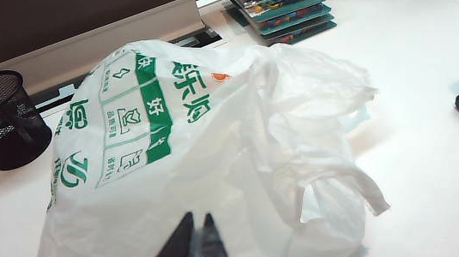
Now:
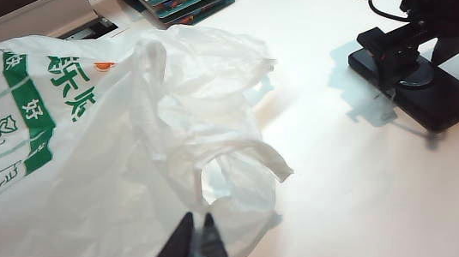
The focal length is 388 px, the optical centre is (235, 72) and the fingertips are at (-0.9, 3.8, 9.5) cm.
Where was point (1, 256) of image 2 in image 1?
[119, 230]
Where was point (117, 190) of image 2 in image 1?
[218, 191]
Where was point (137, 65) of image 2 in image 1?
[253, 82]
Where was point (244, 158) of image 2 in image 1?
[339, 184]
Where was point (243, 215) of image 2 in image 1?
[332, 240]
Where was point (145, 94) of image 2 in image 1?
[257, 109]
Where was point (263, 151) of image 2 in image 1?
[364, 181]
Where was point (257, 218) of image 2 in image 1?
[345, 246]
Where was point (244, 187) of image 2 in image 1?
[335, 212]
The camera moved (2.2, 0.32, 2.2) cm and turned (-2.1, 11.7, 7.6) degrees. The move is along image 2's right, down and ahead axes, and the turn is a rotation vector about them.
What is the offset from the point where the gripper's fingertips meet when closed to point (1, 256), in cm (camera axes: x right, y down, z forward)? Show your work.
Same point in image 1: (119, 230)
Lens distortion: small
With the camera's turn undone = (119, 230) rotated by (2.1, -11.7, -7.6) degrees = (52, 246)
Disparity in x = 52 - 1 = 51 px
Pixels from centre = 52 - 235 = -183 px
Depth = (focal length · move right - pixels from centre · move ahead) / disparity = (388 · 2.2 - (-183) · 2.2) / 51 = (853.6 - (-402.6)) / 51 = 1256.2 / 51 = 24.6 cm
Right of the camera = (x - centre x) · depth / focal length = (1 - 235) · 24.6 / 388 = -14.8 cm
Down from the camera = (y - centre y) · depth / focal length = (256 - 72) · 24.6 / 388 = 11.7 cm
Offset = (right, down, depth) - fingertips = (-14.8, 11.7, 24.6) - (-0.9, 3.8, 9.5) = (-13.9, 7.9, 15.1) cm
Between the fingers? no
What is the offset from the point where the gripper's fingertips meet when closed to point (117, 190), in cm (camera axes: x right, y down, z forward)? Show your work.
Same point in image 1: (218, 191)
Lens distortion: small
With the camera's turn undone = (218, 191) rotated by (2.1, -11.7, -7.6) degrees = (153, 185)
Disparity in x = 153 - 117 = 36 px
Pixels from centre = 153 - 235 = -82 px
Depth = (focal length · move right - pixels from centre · move ahead) / disparity = (388 · 2.2 - (-82) · 2.2) / 36 = (853.6 - (-180.4)) / 36 = 1034 / 36 = 28.7 cm
Right of the camera = (x - centre x) · depth / focal length = (117 - 235) · 28.7 / 388 = -8.7 cm
Down from the camera = (y - centre y) · depth / focal length = (190 - 72) · 28.7 / 388 = 8.7 cm
Offset = (right, down, depth) - fingertips = (-8.7, 8.7, 28.7) - (-0.9, 3.8, 9.5) = (-7.8, 4.9, 19.2) cm
Between the fingers? no
